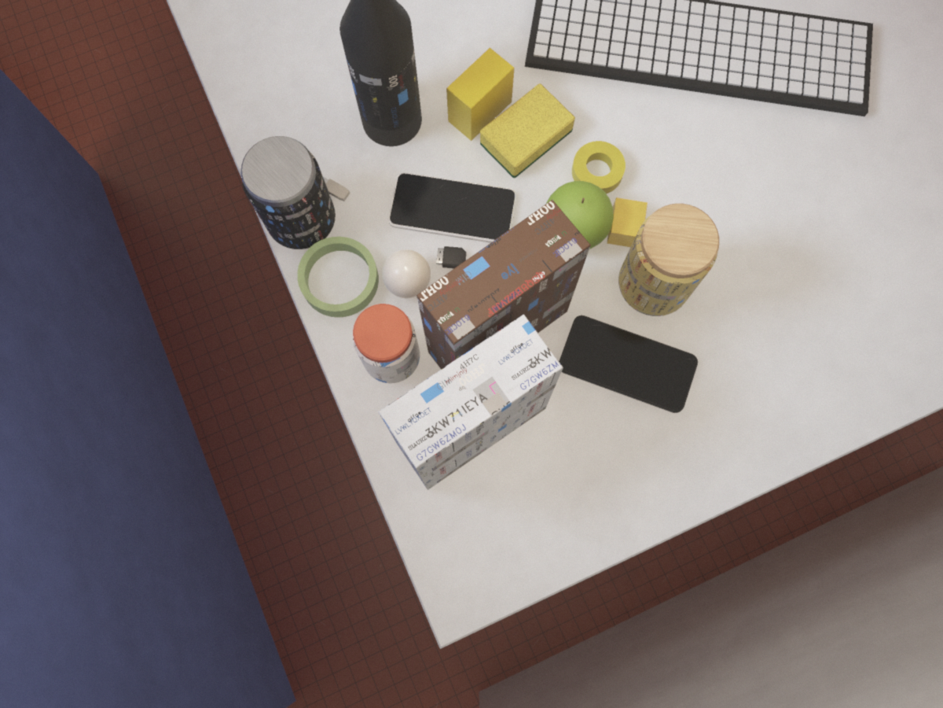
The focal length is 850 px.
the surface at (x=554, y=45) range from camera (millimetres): 1084
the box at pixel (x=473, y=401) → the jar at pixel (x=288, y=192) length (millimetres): 319
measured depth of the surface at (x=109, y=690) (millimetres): 849
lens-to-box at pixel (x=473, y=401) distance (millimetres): 777
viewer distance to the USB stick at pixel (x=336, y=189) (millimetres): 1042
